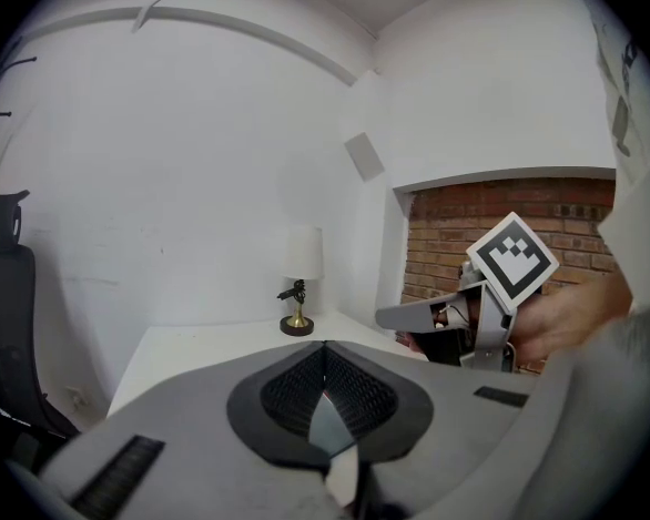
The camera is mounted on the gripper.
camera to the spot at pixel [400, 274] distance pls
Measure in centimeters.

roughly 89.8cm

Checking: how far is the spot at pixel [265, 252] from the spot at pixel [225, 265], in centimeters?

roughly 15.9cm

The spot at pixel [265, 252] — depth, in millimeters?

roughly 636mm

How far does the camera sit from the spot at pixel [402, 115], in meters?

roughly 0.722m

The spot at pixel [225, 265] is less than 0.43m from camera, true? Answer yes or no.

no

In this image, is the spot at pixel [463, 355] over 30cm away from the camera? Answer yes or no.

no

